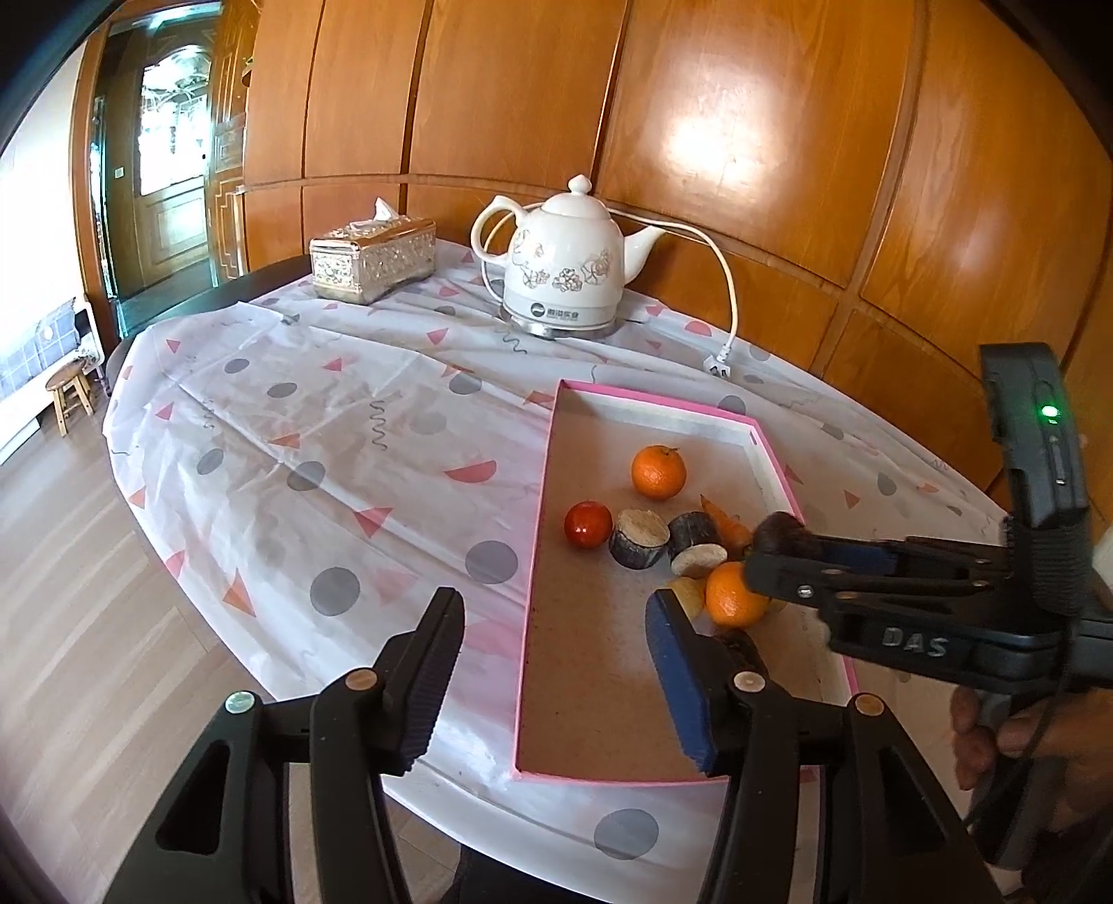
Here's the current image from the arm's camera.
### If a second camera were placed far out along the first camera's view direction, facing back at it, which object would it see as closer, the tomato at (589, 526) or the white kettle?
the white kettle

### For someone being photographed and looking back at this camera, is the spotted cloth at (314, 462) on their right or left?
right

